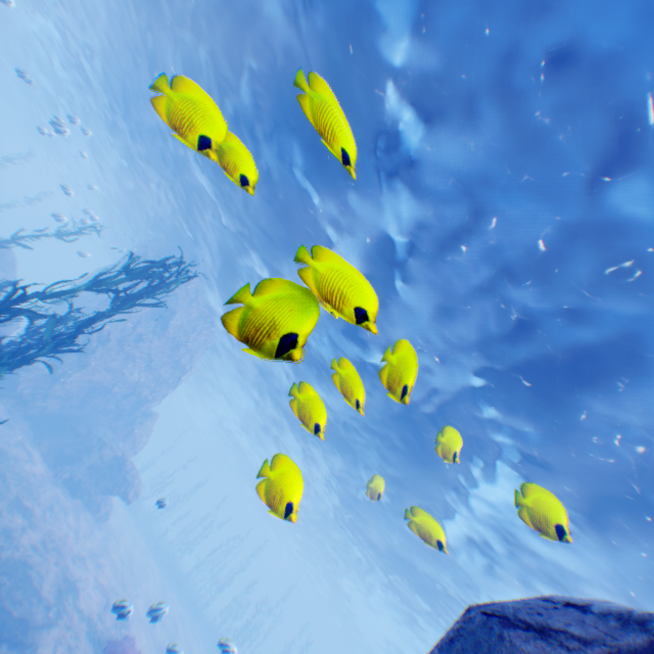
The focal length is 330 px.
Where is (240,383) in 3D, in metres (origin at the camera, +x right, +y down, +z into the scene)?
(-7.87, 5.17, 29.80)

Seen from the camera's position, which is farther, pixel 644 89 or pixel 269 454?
pixel 269 454

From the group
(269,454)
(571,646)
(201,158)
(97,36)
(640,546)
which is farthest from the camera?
(269,454)

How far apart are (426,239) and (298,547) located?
51652 mm

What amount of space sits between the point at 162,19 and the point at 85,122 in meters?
19.1

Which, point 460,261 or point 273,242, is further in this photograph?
point 273,242

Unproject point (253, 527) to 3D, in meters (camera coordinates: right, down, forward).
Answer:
(-17.47, 48.01, 78.19)

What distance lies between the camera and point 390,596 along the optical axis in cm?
2731

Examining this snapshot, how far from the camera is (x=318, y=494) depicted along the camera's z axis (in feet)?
93.6

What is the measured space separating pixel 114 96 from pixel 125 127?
1647mm

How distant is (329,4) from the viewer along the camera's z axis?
832 centimetres

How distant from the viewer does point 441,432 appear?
15.9 ft

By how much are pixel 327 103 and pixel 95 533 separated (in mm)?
24083

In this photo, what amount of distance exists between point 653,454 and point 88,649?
1725cm

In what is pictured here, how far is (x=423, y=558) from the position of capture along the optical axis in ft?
63.8

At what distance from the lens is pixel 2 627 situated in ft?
26.7

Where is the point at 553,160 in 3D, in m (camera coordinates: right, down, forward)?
(4.56, -3.35, 6.59)

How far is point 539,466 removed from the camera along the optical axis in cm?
1035

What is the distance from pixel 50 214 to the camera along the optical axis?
76812mm

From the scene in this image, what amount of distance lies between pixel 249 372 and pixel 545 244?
2277 centimetres

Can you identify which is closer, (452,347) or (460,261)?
(460,261)

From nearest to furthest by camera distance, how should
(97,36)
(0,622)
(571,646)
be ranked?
1. (571,646)
2. (0,622)
3. (97,36)

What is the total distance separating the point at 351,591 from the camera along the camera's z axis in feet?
121
